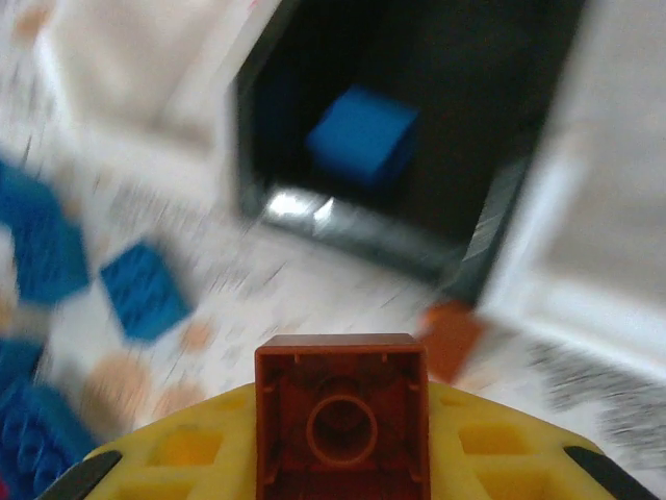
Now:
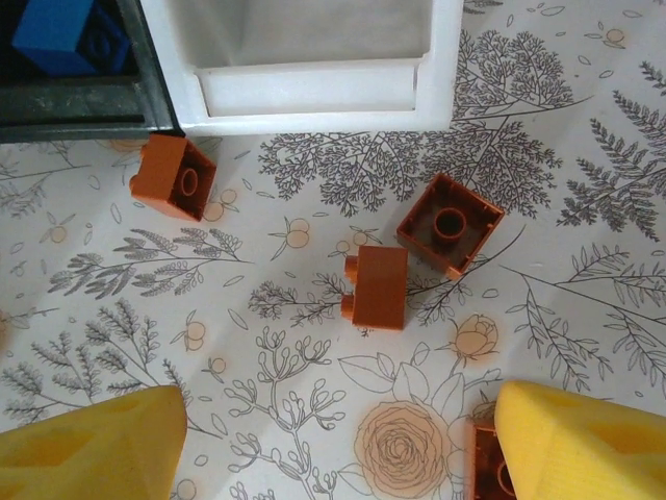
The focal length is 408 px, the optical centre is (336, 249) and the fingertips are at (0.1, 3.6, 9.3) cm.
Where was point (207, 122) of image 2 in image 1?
[522, 320]
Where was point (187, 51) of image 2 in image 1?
[541, 264]
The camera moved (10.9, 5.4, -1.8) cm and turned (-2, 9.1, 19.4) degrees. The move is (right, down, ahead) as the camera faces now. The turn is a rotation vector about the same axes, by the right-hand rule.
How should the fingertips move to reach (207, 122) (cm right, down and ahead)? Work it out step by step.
Same point in image 1: (522, 320)
Lens distortion: small
Corrected for the turn = (522, 320) rotated by (2, -9.1, -19.4) degrees = (459, 251)
Disparity in x = 459 - 207 = 252 px
Pixels from centre = 459 - 336 = 123 px
Depth = (focal length * move right - pixels from centre * move ahead) / disparity = (408 * 10.9 - 123 * (-1.8)) / 252 = (4447.2 - (-221.4)) / 252 = 4668.6 / 252 = 18.5 cm
Right of the camera = (x - centre x) * depth / focal length = (207 - 336) * 18.5 / 408 = -5.8 cm
Down from the camera = (y - centre y) * depth / focal length = (122 - 249) * 18.5 / 408 = -5.8 cm
Offset = (right, down, depth) - fingertips = (-5.8, -5.8, 18.5) - (0.1, 3.6, 9.3) = (-5.9, -9.4, 9.2) cm
Between the fingers? no
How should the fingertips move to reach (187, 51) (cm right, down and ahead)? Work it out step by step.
Same point in image 1: (541, 264)
Lens distortion: small
Corrected for the turn = (541, 264) rotated by (2, -9.1, -19.4) degrees = (458, 195)
Disparity in x = 458 - 187 = 271 px
Pixels from centre = 458 - 336 = 122 px
Depth = (focal length * move right - pixels from centre * move ahead) / disparity = (408 * 10.9 - 122 * (-1.8)) / 271 = (4447.2 - (-219.6)) / 271 = 4666.8 / 271 = 17.2 cm
Right of the camera = (x - centre x) * depth / focal length = (187 - 336) * 17.2 / 408 = -6.3 cm
Down from the camera = (y - centre y) * depth / focal length = (51 - 249) * 17.2 / 408 = -8.3 cm
Offset = (right, down, depth) - fingertips = (-6.3, -8.3, 17.2) - (0.1, 3.6, 9.3) = (-6.4, -11.9, 7.9) cm
Between the fingers? no
